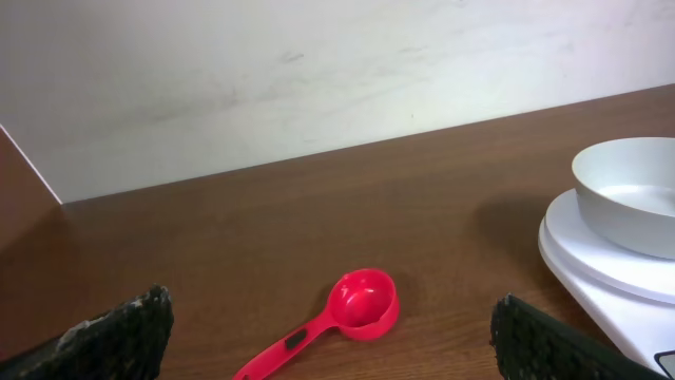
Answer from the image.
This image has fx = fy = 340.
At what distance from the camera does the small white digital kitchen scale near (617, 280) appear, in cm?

24.0 centimeters.

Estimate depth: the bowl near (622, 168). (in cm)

29.9 centimeters.

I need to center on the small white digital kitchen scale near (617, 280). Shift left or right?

Right.

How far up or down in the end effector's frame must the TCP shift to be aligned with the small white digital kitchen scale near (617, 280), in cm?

Down 9.0 centimeters.

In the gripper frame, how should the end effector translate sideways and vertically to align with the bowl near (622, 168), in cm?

Right 25.1 centimeters, down 4.2 centimeters.

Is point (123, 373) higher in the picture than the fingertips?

No.

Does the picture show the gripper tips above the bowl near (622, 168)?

No.

